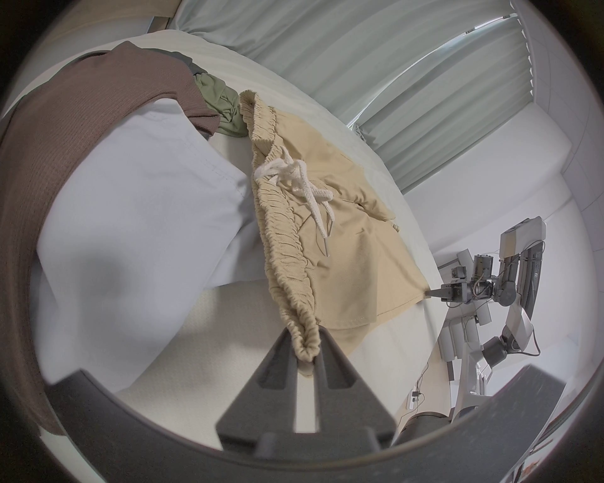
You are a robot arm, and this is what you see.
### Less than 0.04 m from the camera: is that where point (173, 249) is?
No.

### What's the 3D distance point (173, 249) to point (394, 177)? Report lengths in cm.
Just about 213.8 cm.

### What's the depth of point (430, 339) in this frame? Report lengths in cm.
Roughly 33.9 cm from the viewpoint.

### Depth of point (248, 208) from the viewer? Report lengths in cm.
Its depth is about 13.6 cm.

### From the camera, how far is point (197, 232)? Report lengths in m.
Around 0.089 m.

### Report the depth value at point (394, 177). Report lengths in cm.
Depth: 169.8 cm.

